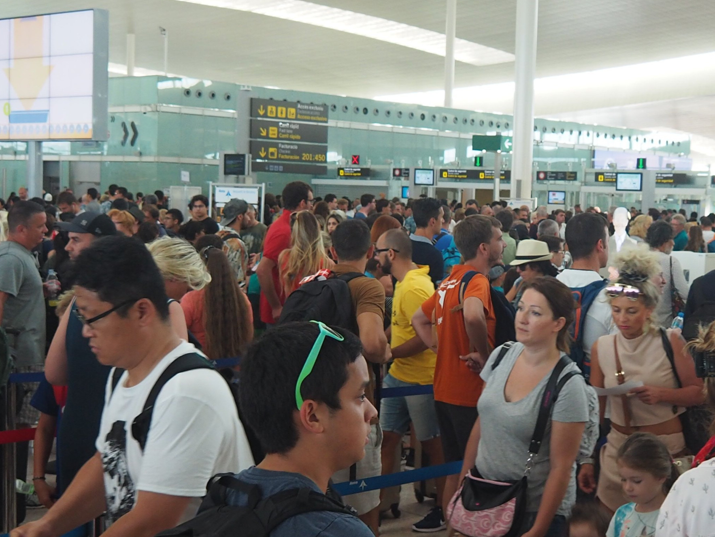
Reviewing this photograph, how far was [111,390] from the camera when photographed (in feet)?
10.1

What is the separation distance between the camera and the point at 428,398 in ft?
21.7

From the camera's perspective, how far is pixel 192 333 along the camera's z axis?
5924 mm

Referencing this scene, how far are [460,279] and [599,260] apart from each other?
1349 millimetres

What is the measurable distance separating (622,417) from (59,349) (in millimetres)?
2338

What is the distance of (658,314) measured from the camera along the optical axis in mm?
7359

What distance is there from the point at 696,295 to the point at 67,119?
7559 mm

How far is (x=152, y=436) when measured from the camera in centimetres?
260

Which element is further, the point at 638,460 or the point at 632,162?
the point at 632,162

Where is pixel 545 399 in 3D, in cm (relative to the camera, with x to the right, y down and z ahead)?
(66, 46, 388)

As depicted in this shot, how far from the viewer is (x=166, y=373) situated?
2714 mm

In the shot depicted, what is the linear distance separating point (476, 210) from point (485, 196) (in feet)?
44.8

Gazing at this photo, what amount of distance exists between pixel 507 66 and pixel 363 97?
10.3 meters

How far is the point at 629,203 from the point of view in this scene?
3064cm

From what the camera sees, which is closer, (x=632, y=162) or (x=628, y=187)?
(x=628, y=187)

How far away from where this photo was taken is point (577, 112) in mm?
55181

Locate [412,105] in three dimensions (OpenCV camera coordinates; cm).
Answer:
(154, -439, 3091)

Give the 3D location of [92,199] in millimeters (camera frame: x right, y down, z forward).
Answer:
(-3807, -980, 17137)

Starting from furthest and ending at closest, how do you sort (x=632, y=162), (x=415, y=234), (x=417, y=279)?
(x=632, y=162), (x=415, y=234), (x=417, y=279)

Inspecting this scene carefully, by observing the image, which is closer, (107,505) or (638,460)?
(107,505)

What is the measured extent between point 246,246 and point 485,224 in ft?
16.6

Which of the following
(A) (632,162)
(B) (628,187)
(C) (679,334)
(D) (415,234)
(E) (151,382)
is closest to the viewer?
(E) (151,382)

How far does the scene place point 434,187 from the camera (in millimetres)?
29148
